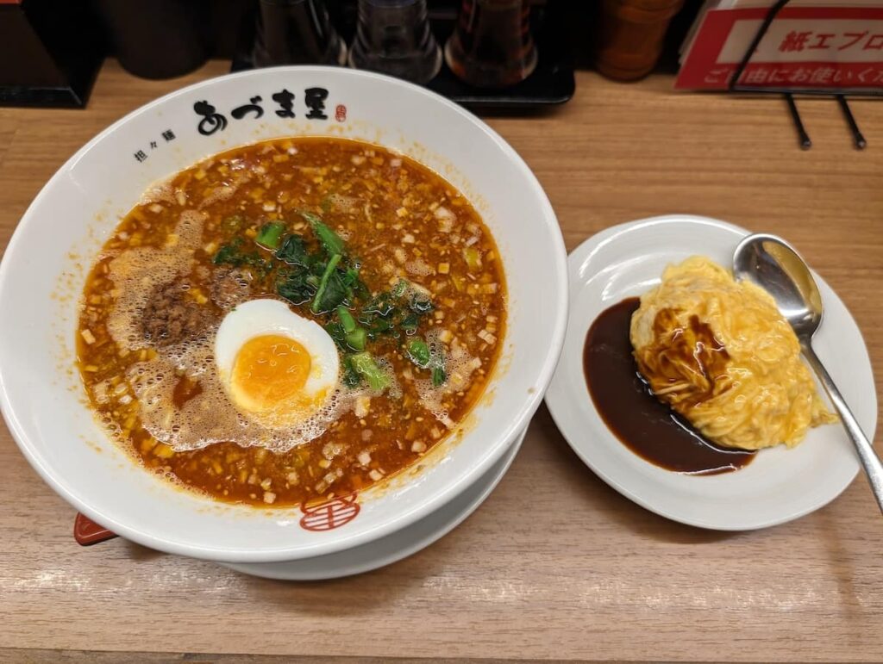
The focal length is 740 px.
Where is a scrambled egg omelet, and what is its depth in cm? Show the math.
Pixel: (724, 359)
Edge pixels: (657, 287), (802, 438)
Size in the image = √((802 − 657)² + (438 − 287)²) = 209 px
Actual size ≈ 9.4 cm
Distance = focal length × actual size / size in the image = 740 × 9.4 / 209 = 33.3 cm
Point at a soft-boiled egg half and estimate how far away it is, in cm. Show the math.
Pixel: (274, 363)
Edge pixels: (228, 313), (319, 408)
Size in the image = √((319 − 228)² + (408 − 313)²) = 132 px
Actual size ≈ 5.9 cm
Distance = focal length × actual size / size in the image = 740 × 5.9 / 132 = 33.1 cm
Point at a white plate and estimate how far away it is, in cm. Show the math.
Pixel: (773, 467)
Edge pixels: (573, 252), (869, 509)
Size in the image = √((869 − 573)² + (509 − 252)²) = 392 px
Actual size ≈ 17.4 cm
Distance = focal length × actual size / size in the image = 740 × 17.4 / 392 = 32.8 cm
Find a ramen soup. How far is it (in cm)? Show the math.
Pixel: (292, 322)
Edge pixels: (80, 371), (501, 265)
Size in the image = √((501 − 80)² + (371 − 265)²) = 434 px
Actual size ≈ 19.7 cm
Distance = focal length × actual size / size in the image = 740 × 19.7 / 434 = 33.6 cm
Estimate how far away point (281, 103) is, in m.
0.367
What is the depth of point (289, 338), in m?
0.340
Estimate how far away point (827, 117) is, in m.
0.436
